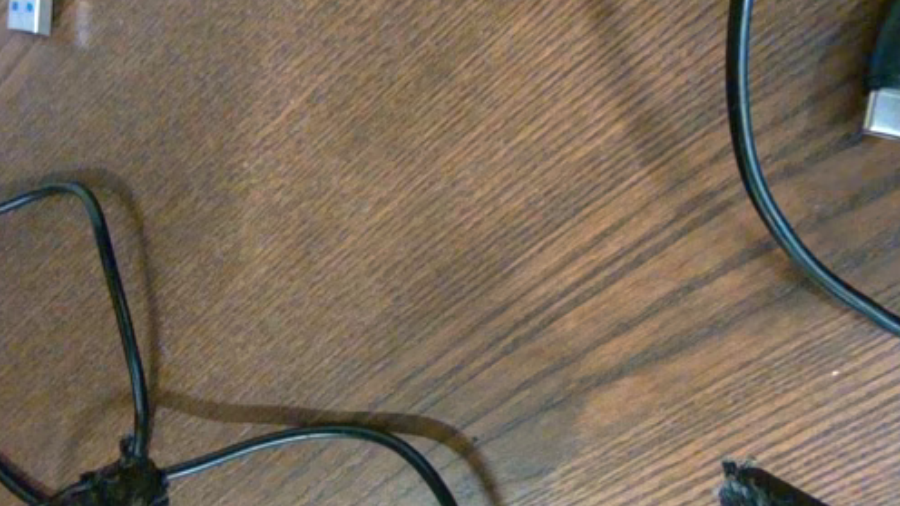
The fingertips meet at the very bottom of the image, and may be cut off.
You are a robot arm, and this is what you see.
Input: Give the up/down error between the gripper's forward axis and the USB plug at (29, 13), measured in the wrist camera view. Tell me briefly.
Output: Approximately 6.9 centimetres up.
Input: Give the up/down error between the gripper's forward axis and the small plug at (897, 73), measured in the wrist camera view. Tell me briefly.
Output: Approximately 6.1 centimetres up.
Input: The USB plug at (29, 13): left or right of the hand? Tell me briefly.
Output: Left, as far as I can tell.
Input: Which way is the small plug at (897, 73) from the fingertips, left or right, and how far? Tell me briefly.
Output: 7.9 centimetres right, approximately.
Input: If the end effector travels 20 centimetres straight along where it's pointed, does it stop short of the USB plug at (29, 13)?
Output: no
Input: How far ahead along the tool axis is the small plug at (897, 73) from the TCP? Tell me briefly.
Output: Something like 3.9 centimetres.
